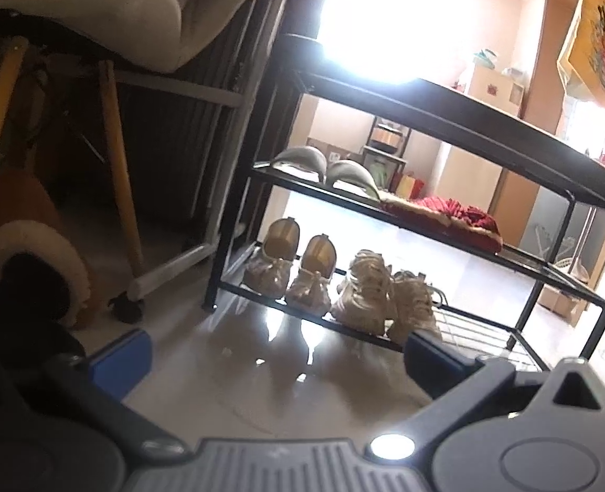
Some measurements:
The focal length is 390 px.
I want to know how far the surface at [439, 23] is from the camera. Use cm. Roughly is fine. Around 293 cm
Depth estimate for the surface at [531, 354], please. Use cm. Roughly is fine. Around 82 cm
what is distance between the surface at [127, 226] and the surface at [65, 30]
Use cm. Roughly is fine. Around 33 cm
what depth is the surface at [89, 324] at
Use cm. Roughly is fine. Around 49 cm
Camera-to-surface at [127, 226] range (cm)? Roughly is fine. Around 60 cm
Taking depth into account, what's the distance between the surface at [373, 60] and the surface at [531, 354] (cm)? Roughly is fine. Around 76 cm
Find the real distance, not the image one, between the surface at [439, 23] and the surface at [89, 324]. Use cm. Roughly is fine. Around 356 cm
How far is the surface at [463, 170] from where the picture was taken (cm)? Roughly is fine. Around 277 cm
